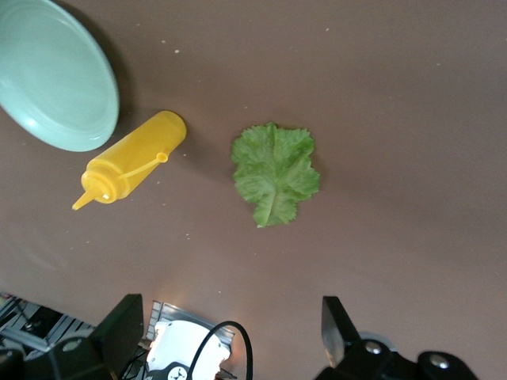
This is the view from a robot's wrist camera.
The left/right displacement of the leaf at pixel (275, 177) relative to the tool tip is 3.9 centimetres right.
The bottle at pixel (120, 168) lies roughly 19.1 centimetres from the fingertips.
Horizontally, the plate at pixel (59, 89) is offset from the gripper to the left.
